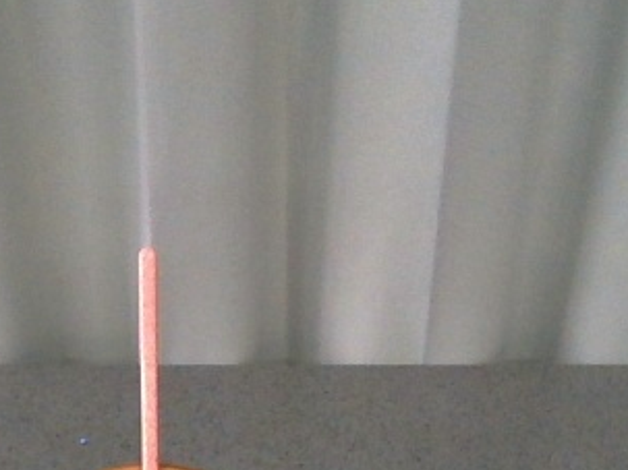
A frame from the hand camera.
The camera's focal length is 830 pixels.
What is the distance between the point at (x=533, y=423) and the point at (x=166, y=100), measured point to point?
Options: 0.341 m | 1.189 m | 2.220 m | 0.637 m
0.341 m

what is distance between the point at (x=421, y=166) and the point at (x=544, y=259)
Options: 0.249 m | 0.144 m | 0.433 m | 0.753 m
0.144 m

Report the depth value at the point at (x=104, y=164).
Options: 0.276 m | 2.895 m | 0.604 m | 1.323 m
0.604 m

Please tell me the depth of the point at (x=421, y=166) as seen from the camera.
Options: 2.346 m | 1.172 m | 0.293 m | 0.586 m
0.586 m

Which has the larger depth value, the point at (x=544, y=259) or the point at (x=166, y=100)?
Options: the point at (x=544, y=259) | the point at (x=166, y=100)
the point at (x=544, y=259)

